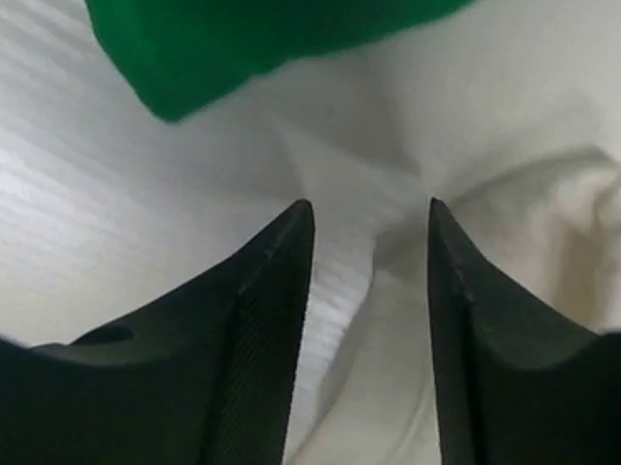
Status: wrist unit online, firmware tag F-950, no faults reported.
From the tips of the fingers, how far is it to the spot at (277, 15), in cm? Roughly is fine.
5 cm.

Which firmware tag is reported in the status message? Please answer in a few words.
Firmware tag F-950.

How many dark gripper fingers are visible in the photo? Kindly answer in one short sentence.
Two dark gripper fingers are visible.

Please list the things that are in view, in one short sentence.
In view are a green item, a cream-coloured fabric-like item, a pale surface and the black gripper.

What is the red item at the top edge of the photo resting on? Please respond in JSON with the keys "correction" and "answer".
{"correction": "The item at the top edge is green, not red.", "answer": "It appears to be over a pale, whitish surface."}

